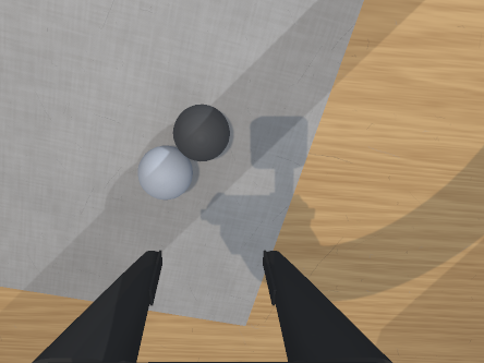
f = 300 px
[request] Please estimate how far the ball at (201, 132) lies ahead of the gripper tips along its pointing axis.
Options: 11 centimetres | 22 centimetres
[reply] 11 centimetres
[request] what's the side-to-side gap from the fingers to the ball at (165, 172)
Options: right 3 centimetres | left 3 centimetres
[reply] left 3 centimetres
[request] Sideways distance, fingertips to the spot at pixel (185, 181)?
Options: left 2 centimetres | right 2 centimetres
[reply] left 2 centimetres
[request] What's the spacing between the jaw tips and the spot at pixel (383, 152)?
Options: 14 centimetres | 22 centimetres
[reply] 22 centimetres
